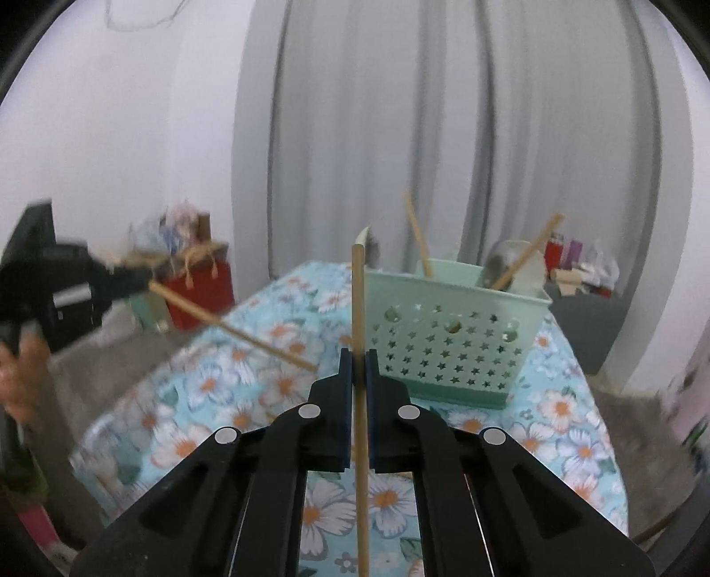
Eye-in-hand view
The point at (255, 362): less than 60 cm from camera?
Yes.
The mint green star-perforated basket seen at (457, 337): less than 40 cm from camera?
Yes.
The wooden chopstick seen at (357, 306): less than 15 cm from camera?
Yes.
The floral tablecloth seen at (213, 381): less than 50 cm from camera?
Yes.
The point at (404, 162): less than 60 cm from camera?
No.
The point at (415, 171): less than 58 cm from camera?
No.
